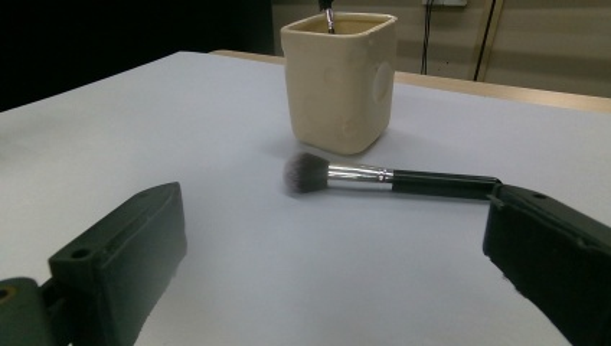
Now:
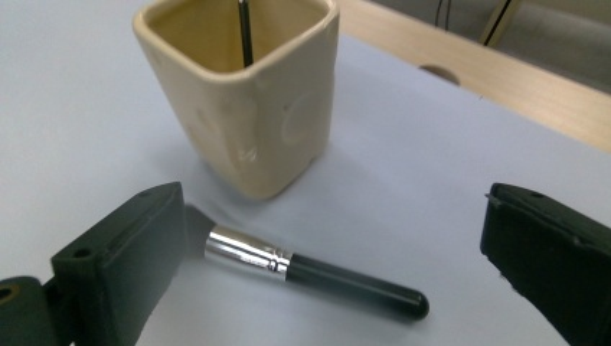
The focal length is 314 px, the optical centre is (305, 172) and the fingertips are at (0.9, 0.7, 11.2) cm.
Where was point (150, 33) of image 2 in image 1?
[294, 30]
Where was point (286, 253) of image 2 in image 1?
[388, 169]
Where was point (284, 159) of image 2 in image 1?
[372, 115]
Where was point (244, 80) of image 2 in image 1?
[364, 35]
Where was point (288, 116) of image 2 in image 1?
[376, 76]
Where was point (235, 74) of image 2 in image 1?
[358, 33]
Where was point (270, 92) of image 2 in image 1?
[372, 50]
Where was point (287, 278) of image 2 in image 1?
[394, 185]
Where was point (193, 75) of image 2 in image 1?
[331, 39]
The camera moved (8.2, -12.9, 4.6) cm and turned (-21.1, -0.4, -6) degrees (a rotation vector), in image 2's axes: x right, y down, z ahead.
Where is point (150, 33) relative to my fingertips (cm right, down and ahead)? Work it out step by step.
Same point in image 1: (294, 30)
Lens distortion: small
Without the rotation = (294, 30) rotated by (21.1, 0.4, 6) degrees = (320, -147)
Shift in y = -147 − 33 = -180 px
Pixels from centre = -147 − 172 = -319 px
Depth = (focal length × move down − pixels from centre × move ahead) / shift = (314 × (-12.9) − (-319) × 4.6) / (-180) = (-4050.6 − (-1467.4)) / (-180) = -2583.2 / (-180) = 14.4 cm
Right of the camera = (x − centre x) × depth / focal length = (150 − 305) × 14.4 / 314 = -7.1 cm
Down from the camera = (y − centre y) × depth / focal length = (33 − 172) × 14.4 / 314 = -6.4 cm
From the fingertips = (right, down, depth) − fingertips = (-7.1, -6.4, 14.4) − (0.9, 0.7, 11.2) = (-8.0, -7.1, 3.2) cm
Between the fingers? no
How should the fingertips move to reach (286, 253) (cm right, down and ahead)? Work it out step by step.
Same point in image 1: (388, 169)
Lens distortion: small
Without the rotation = (388, 169) rotated by (21.1, 0.4, 6) degrees = (403, 57)
Shift in y = 57 − 253 = -196 px
Pixels from centre = 57 − 172 = -115 px
Depth = (focal length × move down − pixels from centre × move ahead) / shift = (314 × (-12.9) − (-115) × 4.6) / (-196) = (-4050.6 − (-529)) / (-196) = -3521.6 / (-196) = 18.0 cm
Right of the camera = (x − centre x) × depth / focal length = (286 − 305) × 18.0 / 314 = -1.1 cm
Down from the camera = (y − centre y) × depth / focal length = (253 − 172) × 18.0 / 314 = 4.6 cm
From the fingertips = (right, down, depth) − fingertips = (-1.1, 4.6, 18.0) − (0.9, 0.7, 11.2) = (-2.0, 3.9, 6.8) cm
Between the fingers? no
